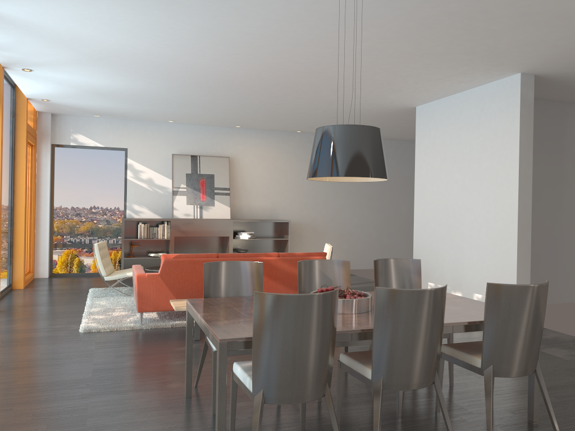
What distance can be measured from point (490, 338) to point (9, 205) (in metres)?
7.61

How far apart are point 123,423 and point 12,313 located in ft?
13.0

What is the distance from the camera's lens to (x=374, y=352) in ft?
9.14

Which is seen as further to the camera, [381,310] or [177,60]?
[177,60]

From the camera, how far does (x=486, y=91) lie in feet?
22.2

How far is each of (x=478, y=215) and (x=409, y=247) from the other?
557 centimetres

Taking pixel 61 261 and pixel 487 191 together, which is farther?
pixel 61 261

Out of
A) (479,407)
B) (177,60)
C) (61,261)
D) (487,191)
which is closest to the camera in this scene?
(479,407)

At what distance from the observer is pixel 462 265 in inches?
282

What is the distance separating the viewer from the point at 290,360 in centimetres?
251

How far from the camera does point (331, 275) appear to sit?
4.23 metres

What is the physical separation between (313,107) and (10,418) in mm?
6536

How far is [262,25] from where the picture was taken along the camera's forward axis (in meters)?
4.77

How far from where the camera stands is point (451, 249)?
7.38 meters

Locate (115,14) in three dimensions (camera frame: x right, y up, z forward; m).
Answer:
(-1.58, 1.81, 4.58)

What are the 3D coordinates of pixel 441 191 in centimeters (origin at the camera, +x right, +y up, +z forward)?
(236, 31, 763)

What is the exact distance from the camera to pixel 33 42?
5.41 metres

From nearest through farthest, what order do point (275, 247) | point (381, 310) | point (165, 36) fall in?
point (381, 310)
point (165, 36)
point (275, 247)

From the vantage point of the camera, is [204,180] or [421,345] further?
[204,180]

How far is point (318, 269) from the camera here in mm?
4217

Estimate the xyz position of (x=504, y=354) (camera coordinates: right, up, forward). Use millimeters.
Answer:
(1315, -872, 3018)

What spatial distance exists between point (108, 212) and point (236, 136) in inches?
123

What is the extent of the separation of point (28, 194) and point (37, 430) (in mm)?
7135
